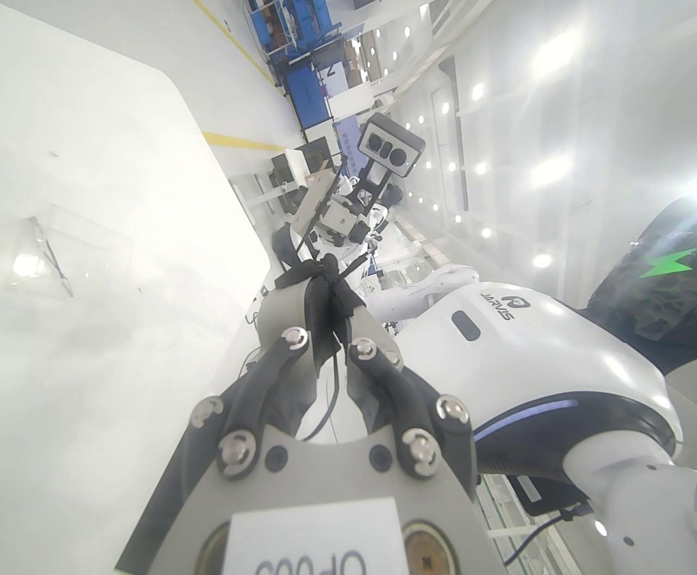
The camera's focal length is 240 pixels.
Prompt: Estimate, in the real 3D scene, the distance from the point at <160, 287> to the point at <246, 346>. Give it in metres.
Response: Approximately 1.409m

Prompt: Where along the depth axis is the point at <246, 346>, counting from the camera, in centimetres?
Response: Approximately 173.4cm

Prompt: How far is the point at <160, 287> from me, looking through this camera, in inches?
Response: Approximately 17.0in

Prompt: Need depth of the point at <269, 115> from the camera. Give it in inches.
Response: Approximately 157.4in

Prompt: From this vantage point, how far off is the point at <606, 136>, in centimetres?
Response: Approximately 283.4cm

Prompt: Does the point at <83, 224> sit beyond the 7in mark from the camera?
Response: Yes

